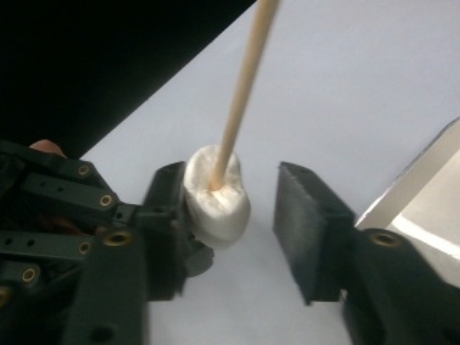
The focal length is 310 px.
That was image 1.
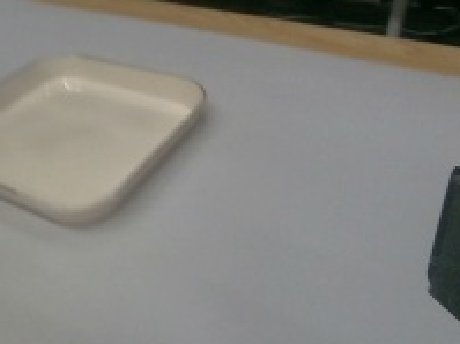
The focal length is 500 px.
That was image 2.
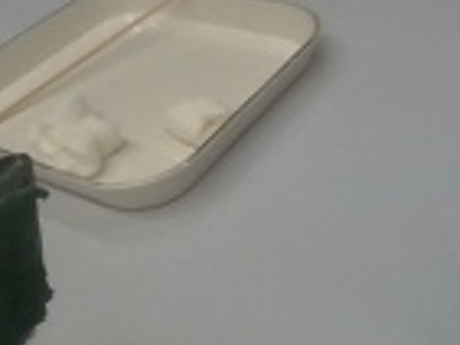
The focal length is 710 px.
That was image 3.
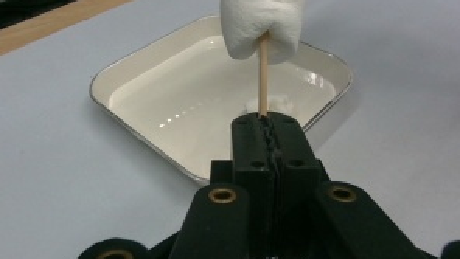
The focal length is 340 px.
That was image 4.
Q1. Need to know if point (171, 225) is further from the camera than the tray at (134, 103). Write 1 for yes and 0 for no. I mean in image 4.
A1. 0

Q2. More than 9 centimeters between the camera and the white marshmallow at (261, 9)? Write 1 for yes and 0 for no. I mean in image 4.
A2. 1

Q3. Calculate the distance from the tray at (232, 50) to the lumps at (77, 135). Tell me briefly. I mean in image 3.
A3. I get 9.8 centimeters.

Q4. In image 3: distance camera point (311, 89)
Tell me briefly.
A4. Looks like 32.8 centimeters.

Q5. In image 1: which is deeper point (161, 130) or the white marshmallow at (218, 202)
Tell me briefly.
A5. Point (161, 130) is deeper.

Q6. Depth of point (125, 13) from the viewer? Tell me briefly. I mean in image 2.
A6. Depth: 55.5 centimeters.

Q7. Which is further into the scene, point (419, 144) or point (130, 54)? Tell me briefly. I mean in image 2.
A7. Point (130, 54), by depth.

